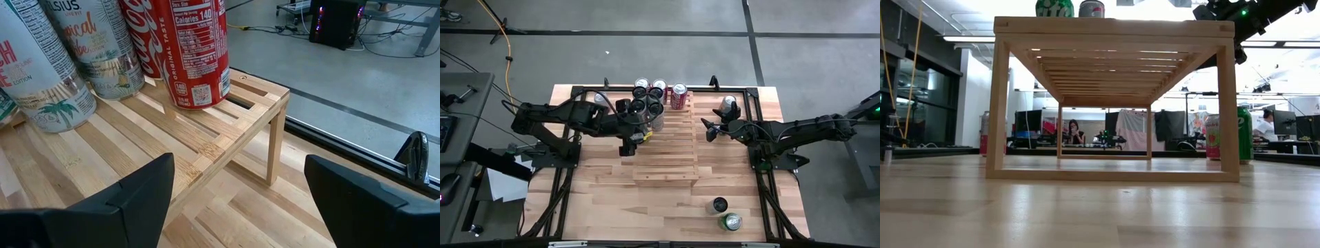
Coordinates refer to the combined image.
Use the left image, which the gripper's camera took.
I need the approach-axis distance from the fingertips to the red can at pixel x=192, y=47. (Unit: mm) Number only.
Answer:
89
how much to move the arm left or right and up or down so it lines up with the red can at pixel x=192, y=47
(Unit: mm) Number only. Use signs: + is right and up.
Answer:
[-35, 50]
